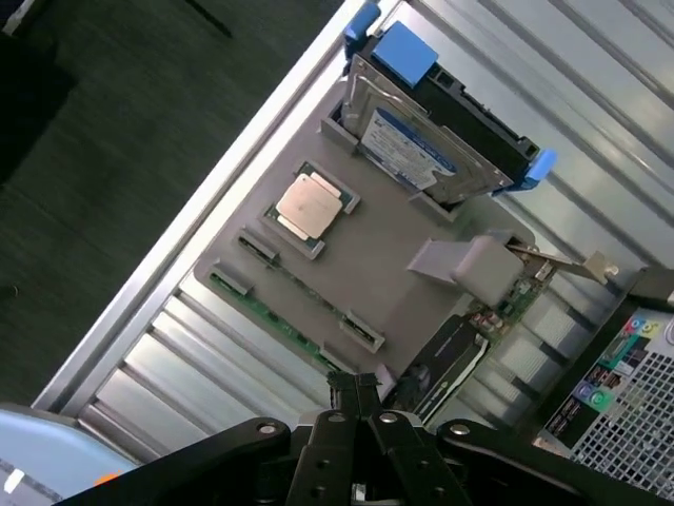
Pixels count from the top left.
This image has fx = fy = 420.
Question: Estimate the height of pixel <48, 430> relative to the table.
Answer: Approx. 42 mm

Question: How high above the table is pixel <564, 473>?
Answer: Approx. 278 mm

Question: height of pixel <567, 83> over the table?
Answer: Approx. 0 mm

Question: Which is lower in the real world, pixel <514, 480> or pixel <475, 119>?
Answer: Pixel <475, 119>

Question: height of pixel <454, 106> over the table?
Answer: Approx. 157 mm

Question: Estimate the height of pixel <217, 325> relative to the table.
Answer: Approx. 0 mm

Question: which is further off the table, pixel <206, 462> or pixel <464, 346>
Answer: Pixel <206, 462>

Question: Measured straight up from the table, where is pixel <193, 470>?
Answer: Approx. 276 mm

